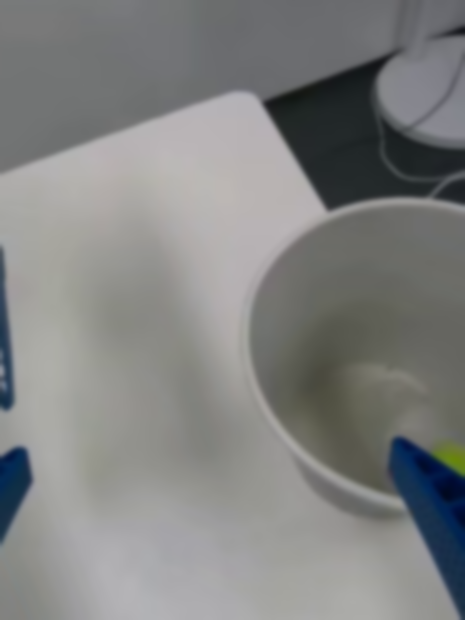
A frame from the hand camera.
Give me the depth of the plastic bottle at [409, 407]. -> Around 49.6 cm
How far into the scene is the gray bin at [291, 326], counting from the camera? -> Around 40.7 cm
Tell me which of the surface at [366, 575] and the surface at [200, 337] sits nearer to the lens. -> The surface at [366, 575]
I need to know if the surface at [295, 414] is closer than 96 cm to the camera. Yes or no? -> Yes
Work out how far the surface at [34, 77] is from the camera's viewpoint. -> Around 146.8 cm
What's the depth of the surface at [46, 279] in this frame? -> Around 64.4 cm
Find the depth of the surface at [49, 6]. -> Around 133.6 cm
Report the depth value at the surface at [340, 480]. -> Around 25.4 cm
